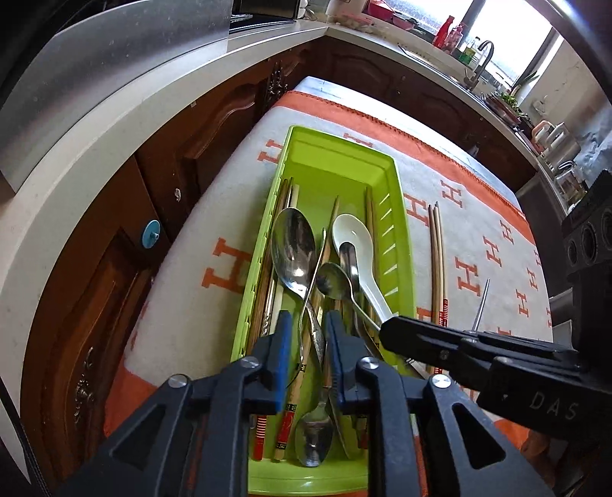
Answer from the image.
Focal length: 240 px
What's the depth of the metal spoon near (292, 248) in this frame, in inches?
6.8 in

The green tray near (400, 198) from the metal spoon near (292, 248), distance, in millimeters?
114 mm

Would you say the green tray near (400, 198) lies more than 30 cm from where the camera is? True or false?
false

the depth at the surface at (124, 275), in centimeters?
21.4 cm

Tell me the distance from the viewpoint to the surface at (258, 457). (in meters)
0.118 m

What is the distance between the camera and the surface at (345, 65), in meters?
0.631 m

